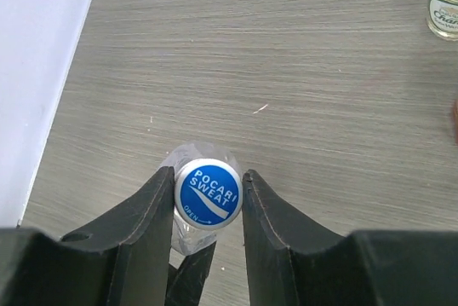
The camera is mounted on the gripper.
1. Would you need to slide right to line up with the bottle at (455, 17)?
Yep
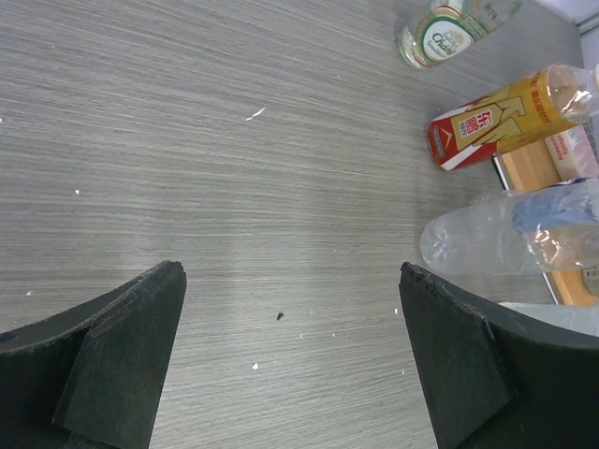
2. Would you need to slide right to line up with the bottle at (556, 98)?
Yep
